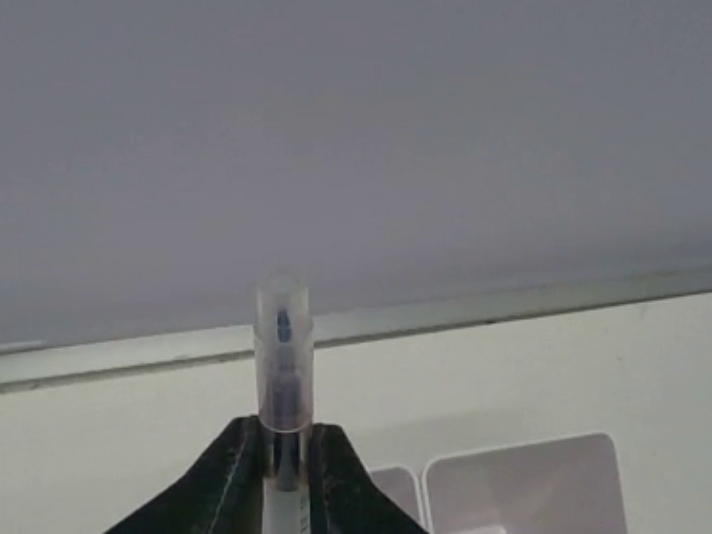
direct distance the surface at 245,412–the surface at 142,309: 93 millimeters
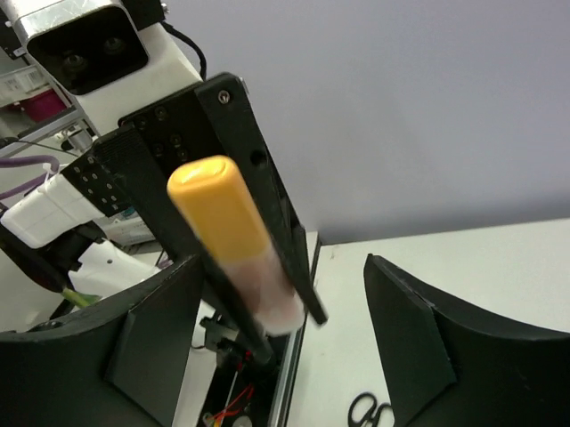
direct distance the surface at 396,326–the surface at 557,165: 575 millimeters
